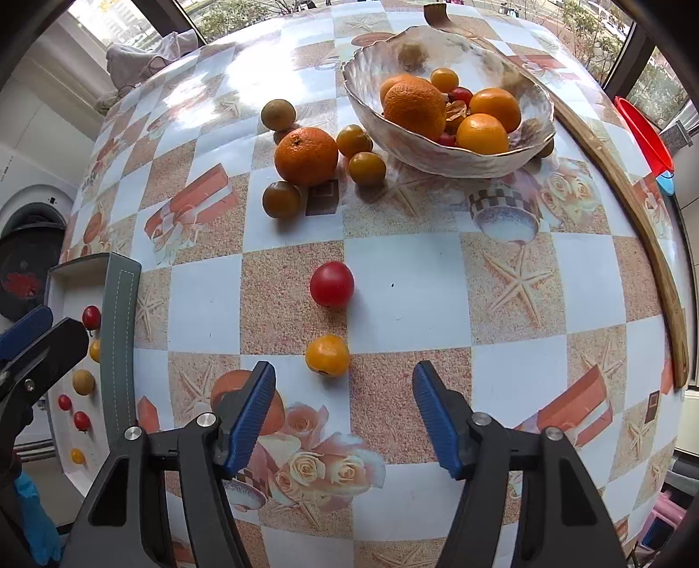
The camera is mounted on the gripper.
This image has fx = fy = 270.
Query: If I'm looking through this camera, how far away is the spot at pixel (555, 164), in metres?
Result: The spot at pixel (555, 164) sits about 0.132m away.
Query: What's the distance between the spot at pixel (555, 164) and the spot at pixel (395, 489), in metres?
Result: About 0.242m, straight-line.
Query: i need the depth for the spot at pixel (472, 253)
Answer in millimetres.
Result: Depth: 136mm.
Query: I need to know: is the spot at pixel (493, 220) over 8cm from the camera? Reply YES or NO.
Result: YES
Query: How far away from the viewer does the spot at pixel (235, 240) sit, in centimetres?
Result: Around 16.5cm.
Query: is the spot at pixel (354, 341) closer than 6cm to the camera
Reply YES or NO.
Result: NO
